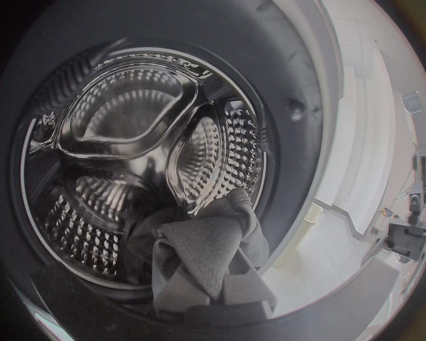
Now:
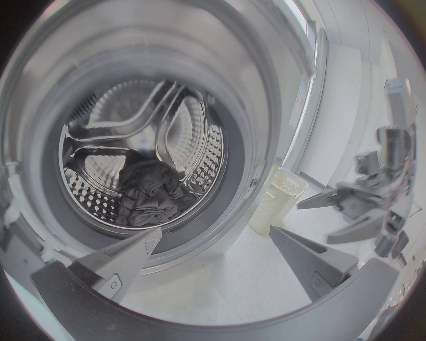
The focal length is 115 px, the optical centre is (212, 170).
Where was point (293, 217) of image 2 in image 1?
[306, 243]
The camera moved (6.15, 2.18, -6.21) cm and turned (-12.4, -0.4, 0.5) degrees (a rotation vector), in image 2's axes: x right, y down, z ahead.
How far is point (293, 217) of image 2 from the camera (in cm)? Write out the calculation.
Match in image 1: (306, 243)
Lens distortion: too large to triangulate
Depth by eye ≈ 85.1 cm
